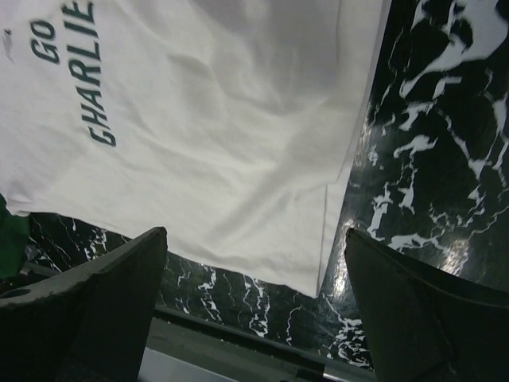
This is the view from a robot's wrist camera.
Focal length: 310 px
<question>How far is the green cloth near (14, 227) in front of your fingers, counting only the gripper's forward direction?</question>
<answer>approx. 148 mm</answer>
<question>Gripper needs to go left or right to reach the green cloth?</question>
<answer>left</answer>
